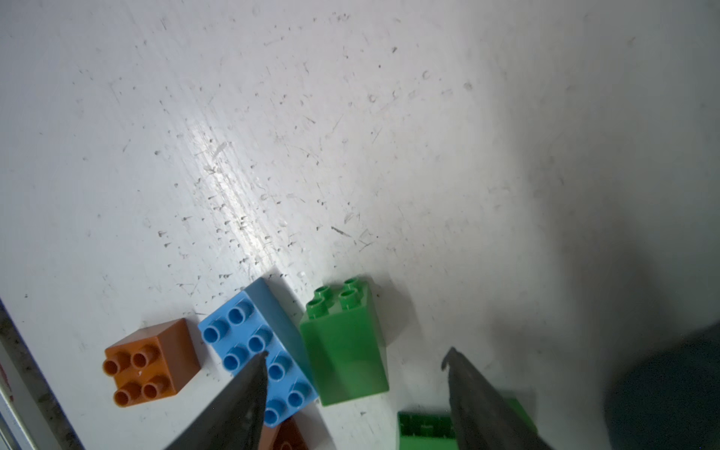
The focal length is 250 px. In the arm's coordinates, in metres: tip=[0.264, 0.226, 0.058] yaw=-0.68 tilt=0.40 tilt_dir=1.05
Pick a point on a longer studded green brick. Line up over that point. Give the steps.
Longer studded green brick: at (338, 324)
Where the gripper would land: (359, 336)
Error right in the picture ≈ -0.009 m
Error up in the picture ≈ 0.006 m
Picture right, in the arm's axes = (cos(yaw), sin(yaw)) = (cos(-0.68), sin(-0.68)) = (0.778, -0.629)
Picture up, in the arm's axes = (-sin(yaw), cos(yaw)) = (0.629, 0.778)
Move = error right × picture right + error up × picture up = -0.009 × (0.778, -0.629) + 0.006 × (0.629, 0.778) = (-0.003, 0.010) m
Goal = tip + move = (0.264, 0.226) + (-0.003, 0.010) = (0.261, 0.236) m
Length of the move = √((-0.003)² + 0.010²) = 0.010 m
Already lined up (within 0.02 m)? 0.010 < 0.02, so yes
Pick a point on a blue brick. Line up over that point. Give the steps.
Blue brick: at (248, 327)
Where the gripper would land: (359, 336)
Error right in the picture ≈ -0.056 m
Error up in the picture ≈ -0.002 m
Picture right, in the arm's axes = (cos(yaw), sin(yaw)) = (cos(-0.68), sin(-0.68)) = (0.778, -0.629)
Picture up, in the arm's axes = (-sin(yaw), cos(yaw)) = (0.629, 0.778)
Move = error right × picture right + error up × picture up = -0.056 × (0.778, -0.629) + (-0.002) × (0.629, 0.778) = (-0.045, 0.034) m
Goal = tip + move = (0.264, 0.226) + (-0.045, 0.034) = (0.219, 0.260) m
Length of the move = √((-0.045)² + 0.034²) = 0.056 m
Already lined up (within 0.02 m)? 0.056 ≥ 0.02, so no
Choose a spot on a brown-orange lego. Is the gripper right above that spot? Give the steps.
Brown-orange lego: at (151, 363)
Where the gripper would land: (359, 336)
Error right in the picture ≈ -0.107 m
Error up in the picture ≈ -0.019 m
Picture right, in the arm's axes = (cos(yaw), sin(yaw)) = (cos(-0.68), sin(-0.68)) = (0.778, -0.629)
Picture up, in the arm's axes = (-sin(yaw), cos(yaw)) = (0.629, 0.778)
Move = error right × picture right + error up × picture up = -0.107 × (0.778, -0.629) + (-0.019) × (0.629, 0.778) = (-0.095, 0.053) m
Goal = tip + move = (0.264, 0.226) + (-0.095, 0.053) = (0.169, 0.279) m
Length of the move = √((-0.095)² + 0.053²) = 0.109 m
Lined up (within 0.02 m)? 0.109 ≥ 0.02, so no
